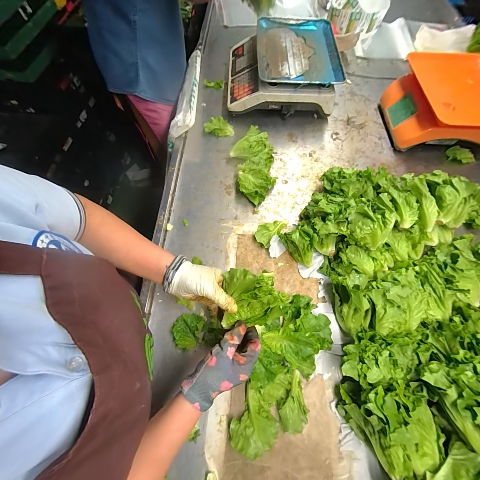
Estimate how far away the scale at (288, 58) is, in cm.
65.3
